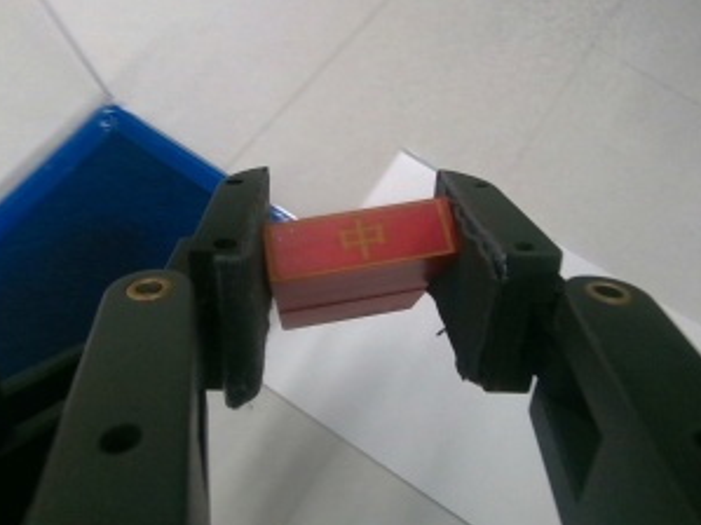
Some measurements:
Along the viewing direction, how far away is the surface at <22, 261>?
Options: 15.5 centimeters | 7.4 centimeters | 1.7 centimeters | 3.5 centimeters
15.5 centimeters
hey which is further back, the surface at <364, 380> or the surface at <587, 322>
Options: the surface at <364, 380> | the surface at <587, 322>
the surface at <364, 380>
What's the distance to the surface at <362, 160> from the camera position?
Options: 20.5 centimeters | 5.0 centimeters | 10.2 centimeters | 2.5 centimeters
20.5 centimeters
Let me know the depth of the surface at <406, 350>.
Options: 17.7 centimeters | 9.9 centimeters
17.7 centimeters
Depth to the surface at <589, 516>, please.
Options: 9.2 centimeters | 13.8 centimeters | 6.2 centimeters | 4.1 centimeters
6.2 centimeters
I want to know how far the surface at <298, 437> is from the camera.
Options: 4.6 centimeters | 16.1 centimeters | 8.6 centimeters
16.1 centimeters
